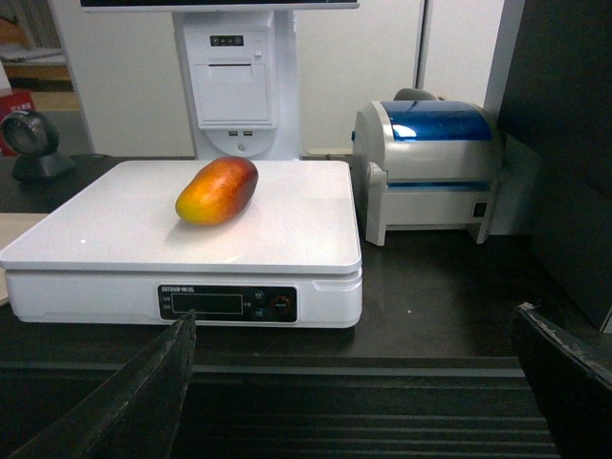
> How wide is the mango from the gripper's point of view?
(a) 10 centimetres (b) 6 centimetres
b
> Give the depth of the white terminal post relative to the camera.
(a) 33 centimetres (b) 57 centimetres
b
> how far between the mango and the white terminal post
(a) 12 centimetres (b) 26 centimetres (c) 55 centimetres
b
